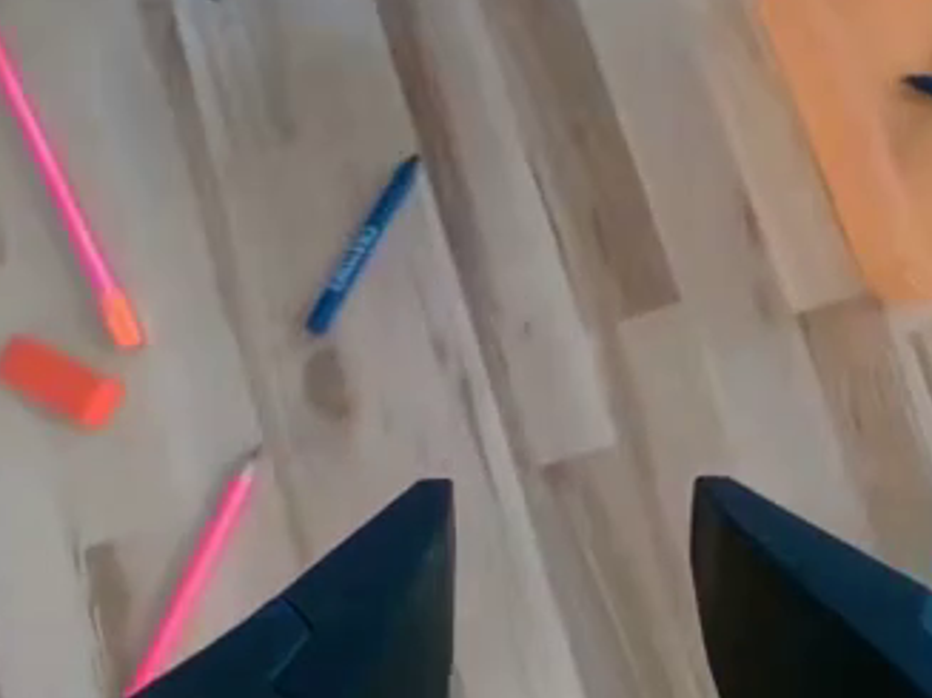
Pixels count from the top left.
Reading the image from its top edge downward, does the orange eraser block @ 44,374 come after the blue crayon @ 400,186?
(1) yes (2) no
1
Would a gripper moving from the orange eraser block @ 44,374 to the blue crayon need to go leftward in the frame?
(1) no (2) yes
1
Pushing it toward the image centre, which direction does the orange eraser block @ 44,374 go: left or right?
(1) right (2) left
1
